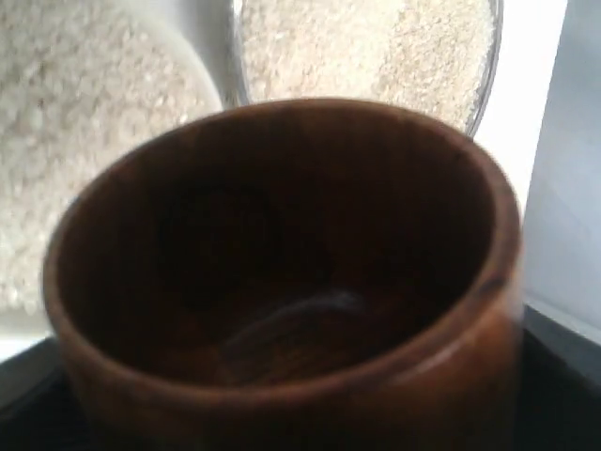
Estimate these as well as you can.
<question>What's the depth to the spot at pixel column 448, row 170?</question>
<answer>3.6 in</answer>
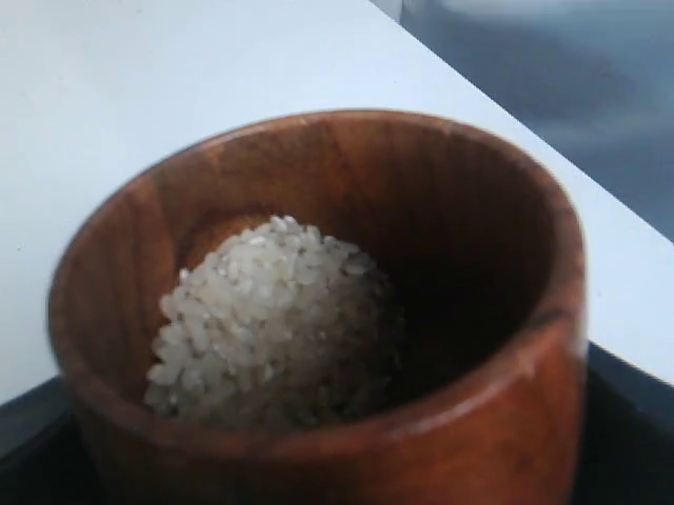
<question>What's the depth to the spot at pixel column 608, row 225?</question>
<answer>14.2 in</answer>
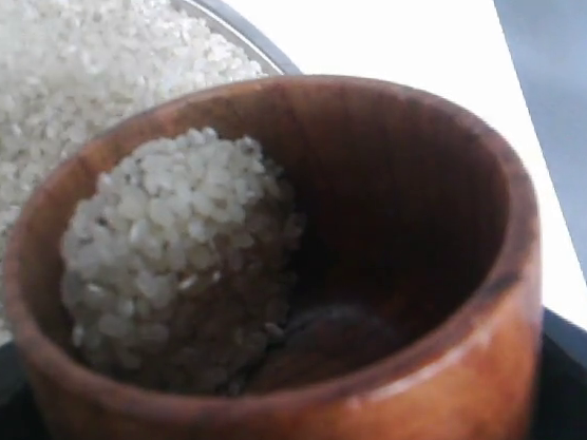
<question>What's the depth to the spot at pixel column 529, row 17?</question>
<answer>19.5 in</answer>
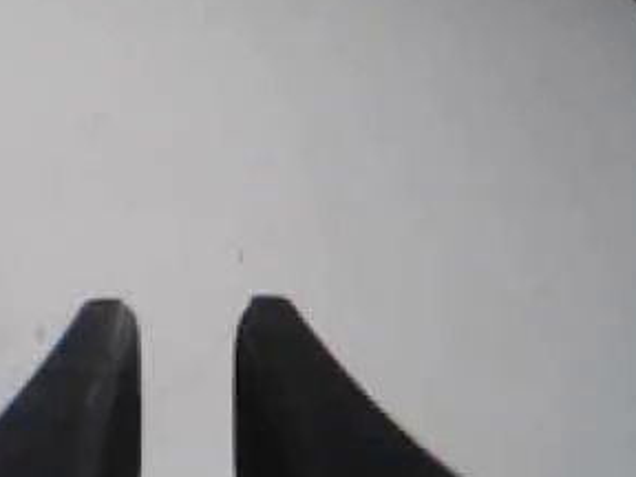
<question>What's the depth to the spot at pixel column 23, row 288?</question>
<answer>15.9 in</answer>
